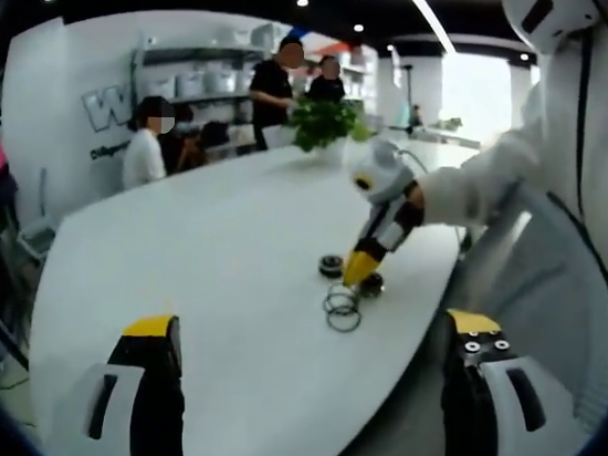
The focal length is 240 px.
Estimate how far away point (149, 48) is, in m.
1.348
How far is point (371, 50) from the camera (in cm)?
412.5
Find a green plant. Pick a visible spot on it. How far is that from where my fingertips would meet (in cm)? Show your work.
Where the fingertips would meet: pixel (312, 317), depth ≈ 11.6 cm
Green plant: pixel (322, 122), depth ≈ 88.0 cm
Ahead = object depth - fingertip depth = 88.0 - 11.6 = 76.4 cm
Right of the fingertips ≈ 6.2 cm
Down from the fingertips ≈ -39.4 cm
Distance = √(ahead² + right² + down²) = √(76.4² + 6.2² + (-39.4)²) = 86.2 cm
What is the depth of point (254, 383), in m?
0.193
